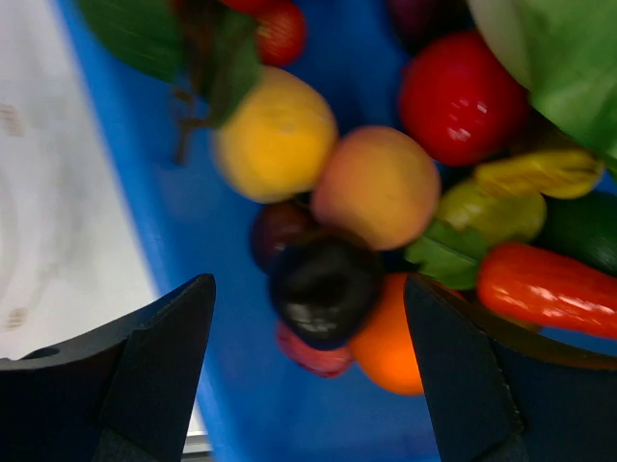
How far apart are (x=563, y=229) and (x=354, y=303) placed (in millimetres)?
144

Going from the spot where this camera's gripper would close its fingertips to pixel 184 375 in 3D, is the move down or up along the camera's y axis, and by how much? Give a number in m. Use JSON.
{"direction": "down", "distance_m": 0.024}

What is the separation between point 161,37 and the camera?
0.149 meters

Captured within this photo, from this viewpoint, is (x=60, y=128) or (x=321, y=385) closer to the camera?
(x=321, y=385)

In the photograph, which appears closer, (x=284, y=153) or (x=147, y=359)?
(x=147, y=359)

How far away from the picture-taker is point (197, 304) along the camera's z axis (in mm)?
128

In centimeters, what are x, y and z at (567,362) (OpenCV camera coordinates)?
(4.3, 2.2, 6.4)

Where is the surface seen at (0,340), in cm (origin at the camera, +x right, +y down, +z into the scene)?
(-28.2, 9.5, 33.7)

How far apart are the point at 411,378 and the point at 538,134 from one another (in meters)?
0.157

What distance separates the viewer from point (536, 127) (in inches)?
8.35

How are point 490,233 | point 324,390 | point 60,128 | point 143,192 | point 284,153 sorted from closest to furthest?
point 143,192 < point 284,153 < point 490,233 < point 324,390 < point 60,128

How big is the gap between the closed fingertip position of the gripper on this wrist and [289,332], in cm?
11.2

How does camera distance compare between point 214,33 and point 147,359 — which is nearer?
point 147,359

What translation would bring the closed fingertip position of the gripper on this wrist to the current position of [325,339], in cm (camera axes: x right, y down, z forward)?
(0.8, 3.4, 4.4)

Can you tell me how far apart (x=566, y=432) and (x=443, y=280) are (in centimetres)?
17.2

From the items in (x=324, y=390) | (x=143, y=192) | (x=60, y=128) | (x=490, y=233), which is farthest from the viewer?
(x=60, y=128)

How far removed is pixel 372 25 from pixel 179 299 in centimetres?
23.9

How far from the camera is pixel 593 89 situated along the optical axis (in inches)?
5.25

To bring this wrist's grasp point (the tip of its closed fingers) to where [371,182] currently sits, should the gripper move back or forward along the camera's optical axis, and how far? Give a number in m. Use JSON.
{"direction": "forward", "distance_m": 0.054}

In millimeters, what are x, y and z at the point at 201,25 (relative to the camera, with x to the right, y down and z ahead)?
(-51, -97, 172)

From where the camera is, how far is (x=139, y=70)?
0.538 feet

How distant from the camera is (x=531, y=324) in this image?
23.4cm

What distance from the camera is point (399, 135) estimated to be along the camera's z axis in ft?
0.715

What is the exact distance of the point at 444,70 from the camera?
20.8 centimetres

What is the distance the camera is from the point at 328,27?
0.264 m

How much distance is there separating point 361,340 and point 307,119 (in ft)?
0.437

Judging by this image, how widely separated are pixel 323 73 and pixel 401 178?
11.4 centimetres
